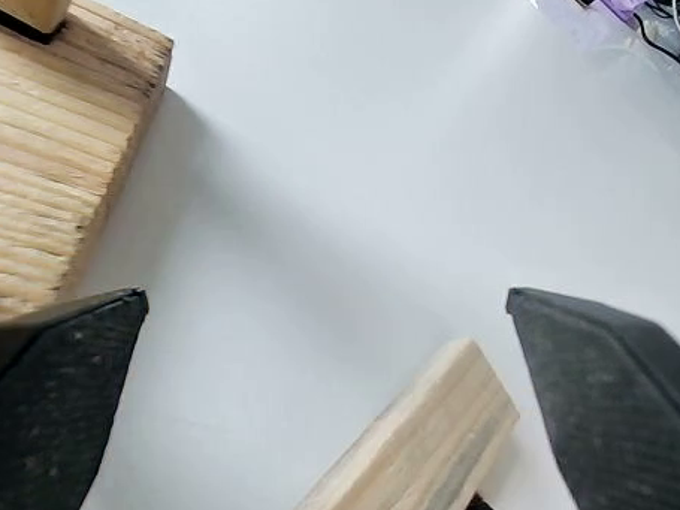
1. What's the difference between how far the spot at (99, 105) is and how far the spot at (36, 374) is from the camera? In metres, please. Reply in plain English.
Relative to the camera, the spot at (99, 105) is deeper than the spot at (36, 374) by 0.078 meters.
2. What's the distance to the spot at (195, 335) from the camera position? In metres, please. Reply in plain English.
The spot at (195, 335) lies at roughly 0.137 meters from the camera.
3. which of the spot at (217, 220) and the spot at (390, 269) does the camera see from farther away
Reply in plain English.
Of the spot at (217, 220) and the spot at (390, 269), the more distant from the viewpoint is the spot at (390, 269).
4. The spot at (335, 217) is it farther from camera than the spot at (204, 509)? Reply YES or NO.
YES
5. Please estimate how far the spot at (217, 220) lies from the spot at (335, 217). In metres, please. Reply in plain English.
Straight-line distance, the spot at (217, 220) to the spot at (335, 217): 0.050 meters.
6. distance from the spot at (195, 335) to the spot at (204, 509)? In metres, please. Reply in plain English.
Taking depth into account, the spot at (195, 335) and the spot at (204, 509) are 0.048 meters apart.
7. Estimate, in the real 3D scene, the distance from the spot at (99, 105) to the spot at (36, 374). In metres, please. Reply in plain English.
As the crow flies, the spot at (99, 105) to the spot at (36, 374) is 0.105 meters.
